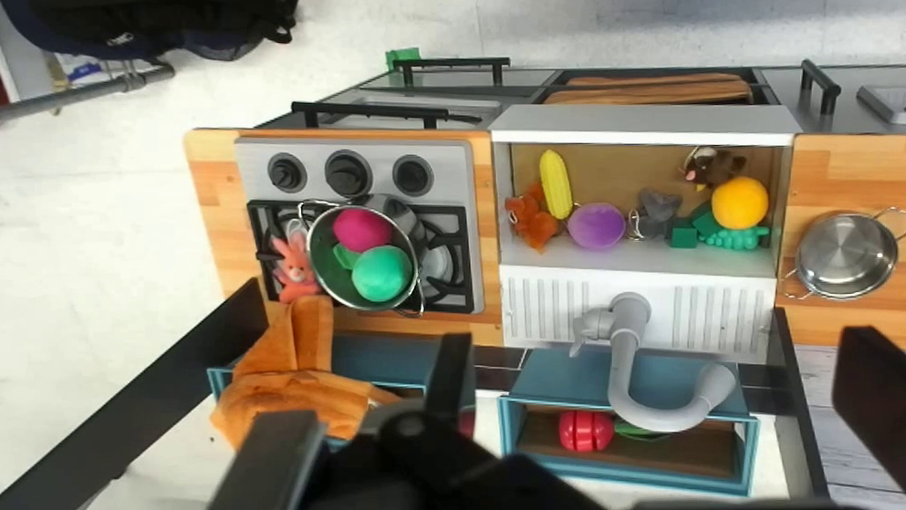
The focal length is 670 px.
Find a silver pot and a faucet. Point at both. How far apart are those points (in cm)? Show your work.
Silver pot: at (847, 251), depth ~ 72.0 cm
Faucet: at (615, 324), depth ~ 78.4 cm
Gap across the image ~ 25.7 cm
Depth gap = 78.4 - 72.0 = 6.4 cm
Straight-line distance = sqrt(gap across the image**2 + depth gap**2) = sqrt(25.7**2 + 6.4**2) = 26.5 cm
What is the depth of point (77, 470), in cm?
67.0
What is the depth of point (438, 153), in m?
0.764
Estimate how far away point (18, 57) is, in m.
1.347
